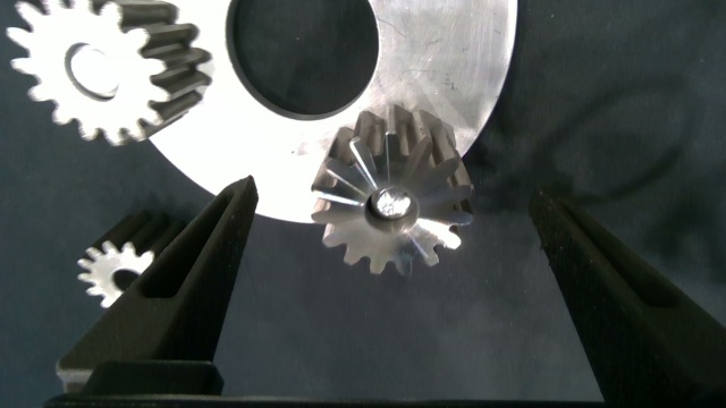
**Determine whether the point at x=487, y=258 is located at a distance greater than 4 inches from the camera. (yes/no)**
yes

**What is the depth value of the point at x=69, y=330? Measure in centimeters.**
The point at x=69, y=330 sits about 20.7 centimeters away.

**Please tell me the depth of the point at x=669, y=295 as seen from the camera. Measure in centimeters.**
Estimated at 8.0 centimeters.

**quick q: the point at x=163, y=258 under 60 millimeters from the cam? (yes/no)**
no

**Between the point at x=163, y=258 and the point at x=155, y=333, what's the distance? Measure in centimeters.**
2.3 centimeters or so.

